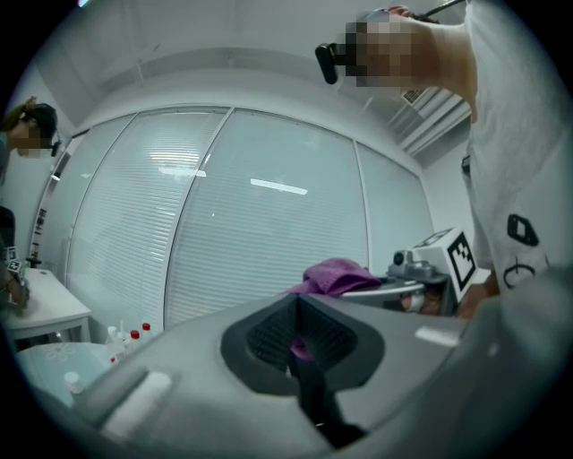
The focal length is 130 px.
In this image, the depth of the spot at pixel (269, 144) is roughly 90.6cm.
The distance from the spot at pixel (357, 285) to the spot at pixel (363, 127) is 192.4cm.
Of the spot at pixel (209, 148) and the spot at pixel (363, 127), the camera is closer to the spot at pixel (209, 148).
